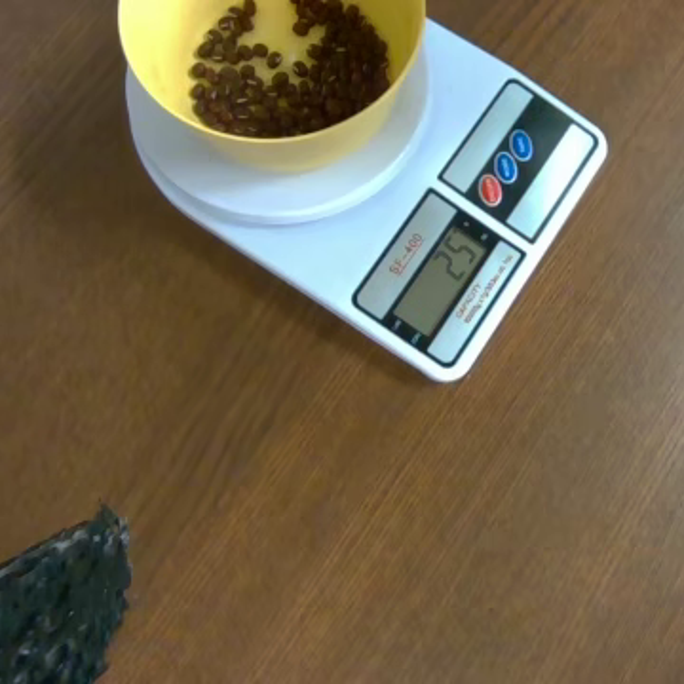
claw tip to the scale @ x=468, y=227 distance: 217 millimeters
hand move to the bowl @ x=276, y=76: 66 millimeters to the left, 58 millimeters up and 232 millimeters forward
